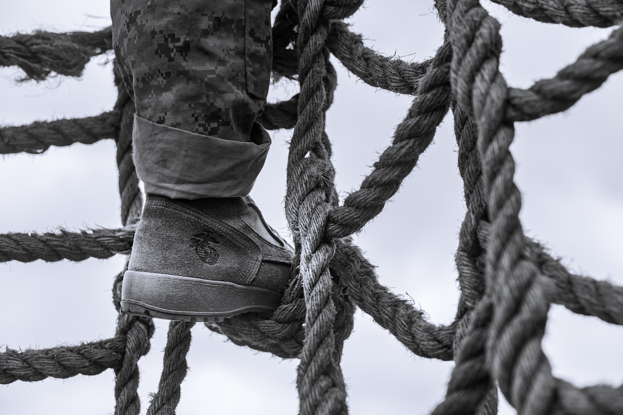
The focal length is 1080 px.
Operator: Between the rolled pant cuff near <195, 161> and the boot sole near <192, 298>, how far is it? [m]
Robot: That's roughly 0.17 m.
